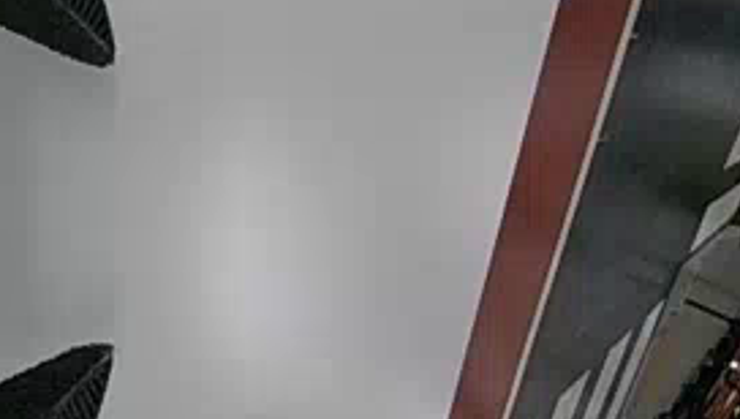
Point 96,178 — depth?
Roughly 23.2cm
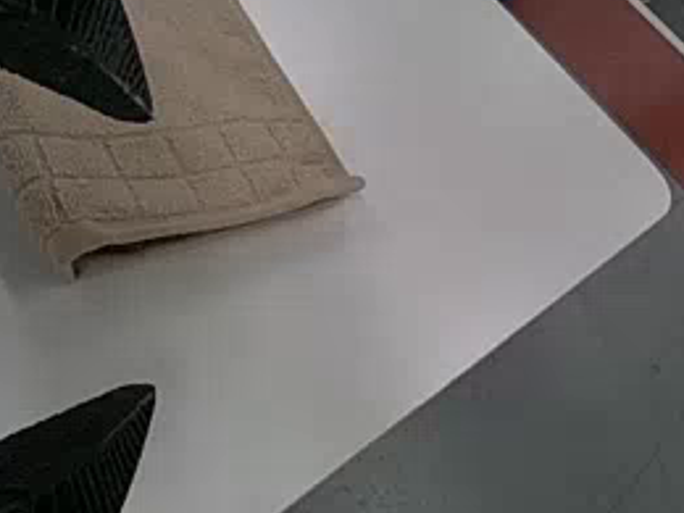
Point 306,132 — depth?
Roughly 35.0cm
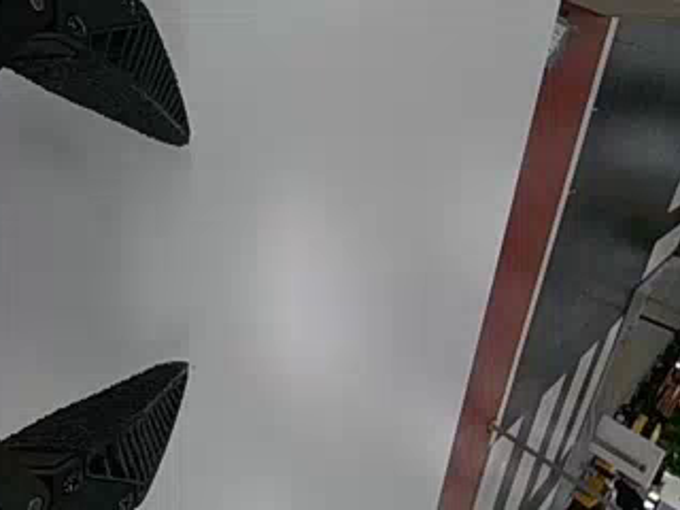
Point 440,54 — depth?
Roughly 31.9cm
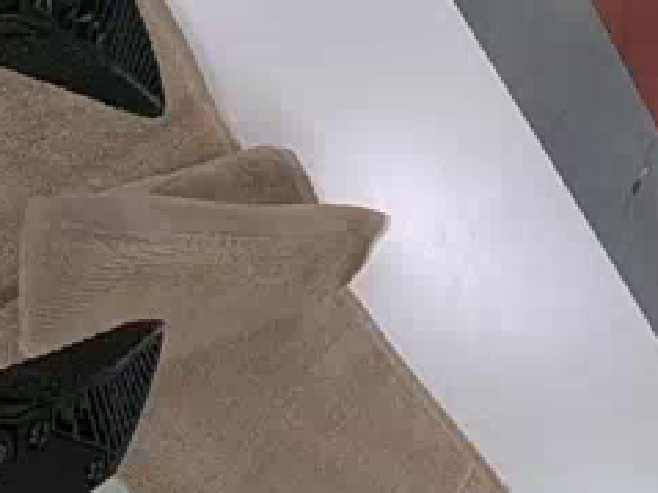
Point 185,216 — depth?
Roughly 31.3cm
